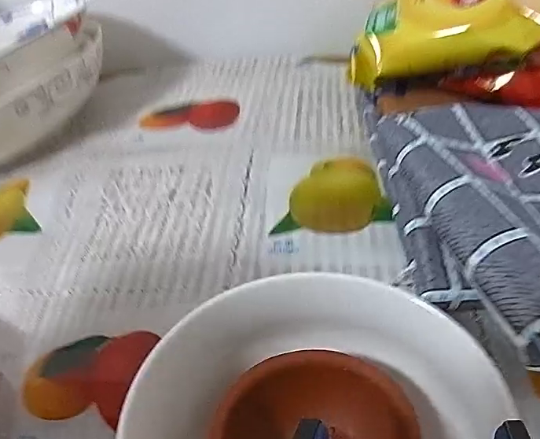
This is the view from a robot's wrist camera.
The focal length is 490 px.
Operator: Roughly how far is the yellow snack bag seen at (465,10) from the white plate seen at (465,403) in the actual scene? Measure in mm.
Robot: 298 mm
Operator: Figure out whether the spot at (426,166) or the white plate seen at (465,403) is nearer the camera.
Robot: The white plate seen at (465,403)
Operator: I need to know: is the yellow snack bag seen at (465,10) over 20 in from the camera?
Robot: No
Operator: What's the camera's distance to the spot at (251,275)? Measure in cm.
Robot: 25.4 cm
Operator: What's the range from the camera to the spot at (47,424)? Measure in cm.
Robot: 20.0 cm
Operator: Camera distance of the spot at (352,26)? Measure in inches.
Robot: 18.2 in
